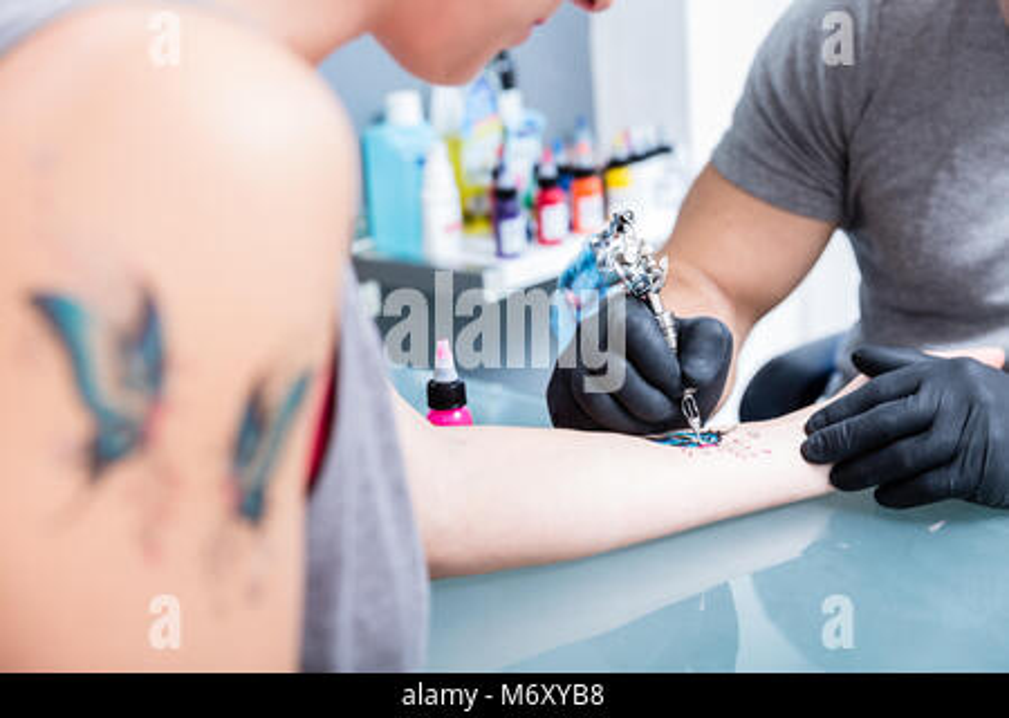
Comparing how far the blue plastic container and the chrome tattoo machine grip are from the camera, the nearer is the chrome tattoo machine grip.
Comparing how far pixel (x=651, y=171) and the black latex glove at pixel (x=640, y=371) are from the camera, the nearer is the black latex glove at pixel (x=640, y=371).
Comparing how far pixel (x=902, y=187) and pixel (x=178, y=234) are from the camera, the nearer is pixel (x=178, y=234).
Comparing how far the pink ink bottle at pixel (x=447, y=391) and pixel (x=386, y=86) are from the camera, the nearer is the pink ink bottle at pixel (x=447, y=391).
The real-world distance between the black latex glove at pixel (x=640, y=371) and pixel (x=902, y=187) is approximately 11.0 in.
